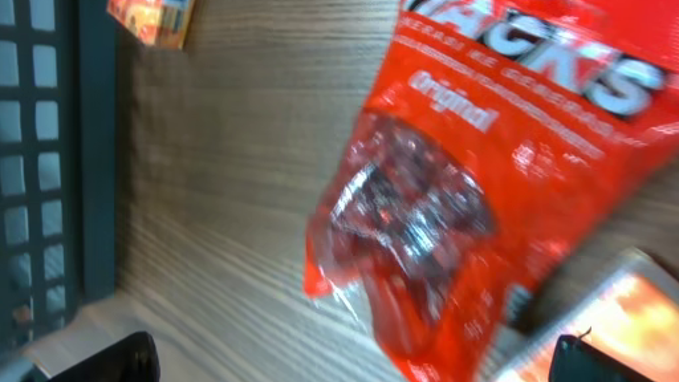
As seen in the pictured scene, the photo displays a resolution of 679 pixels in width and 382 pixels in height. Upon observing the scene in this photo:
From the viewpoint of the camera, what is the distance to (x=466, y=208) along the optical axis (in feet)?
0.445

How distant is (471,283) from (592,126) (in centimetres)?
6.2

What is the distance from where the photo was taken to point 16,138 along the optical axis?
287 millimetres

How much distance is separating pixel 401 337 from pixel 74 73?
294 millimetres

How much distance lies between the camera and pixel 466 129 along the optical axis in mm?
131

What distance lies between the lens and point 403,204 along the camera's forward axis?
0.145 m

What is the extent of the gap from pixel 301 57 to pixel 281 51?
0.048 feet

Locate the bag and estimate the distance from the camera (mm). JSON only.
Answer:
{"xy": [491, 186], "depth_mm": 130}

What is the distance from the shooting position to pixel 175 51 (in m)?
0.286

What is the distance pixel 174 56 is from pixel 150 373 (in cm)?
24.3

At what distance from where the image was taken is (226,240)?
281 millimetres

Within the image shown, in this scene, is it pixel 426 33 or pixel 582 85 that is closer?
pixel 582 85

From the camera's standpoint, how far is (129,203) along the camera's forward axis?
1.156 feet

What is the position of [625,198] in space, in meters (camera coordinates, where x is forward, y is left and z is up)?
(0.141, -0.096, -0.002)

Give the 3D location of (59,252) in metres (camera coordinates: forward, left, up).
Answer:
(0.335, 0.215, -0.047)

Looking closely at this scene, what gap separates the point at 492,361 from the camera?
17.7cm

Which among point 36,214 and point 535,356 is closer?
point 535,356

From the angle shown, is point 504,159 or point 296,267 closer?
point 504,159
